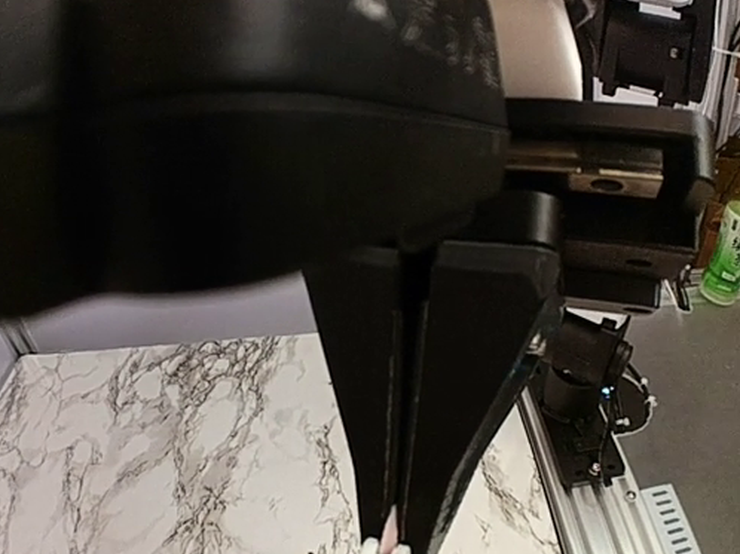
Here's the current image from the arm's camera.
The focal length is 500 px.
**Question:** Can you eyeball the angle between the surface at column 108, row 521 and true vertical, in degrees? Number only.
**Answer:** 90

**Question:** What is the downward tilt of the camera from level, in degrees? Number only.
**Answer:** 34

